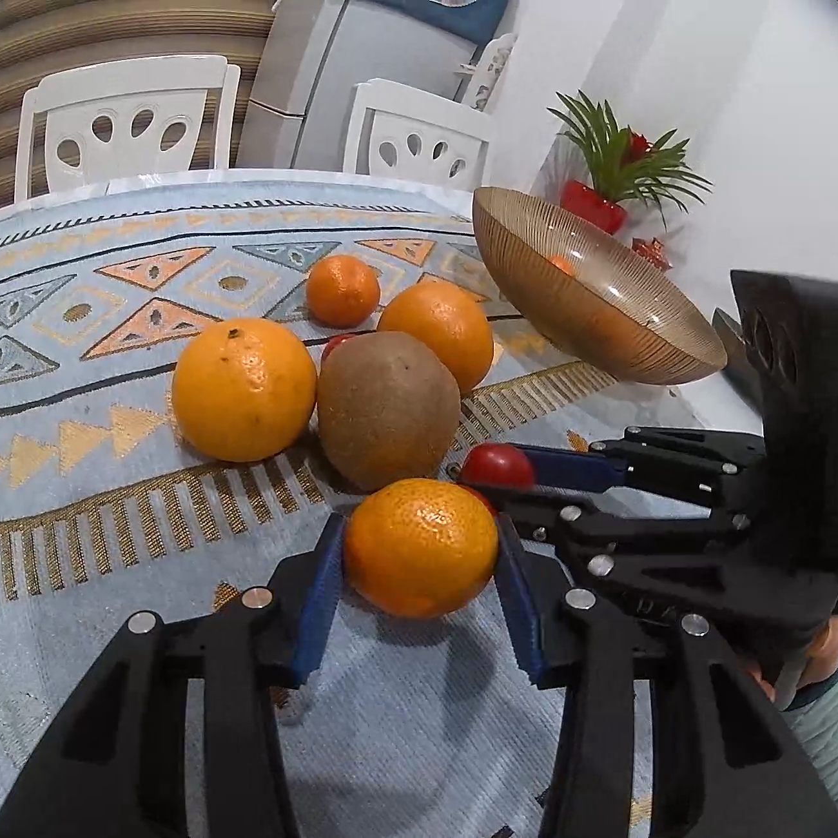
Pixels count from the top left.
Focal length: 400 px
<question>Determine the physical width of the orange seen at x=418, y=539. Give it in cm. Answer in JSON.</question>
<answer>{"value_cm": 4}</answer>
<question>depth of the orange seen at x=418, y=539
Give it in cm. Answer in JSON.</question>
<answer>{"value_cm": 10}</answer>
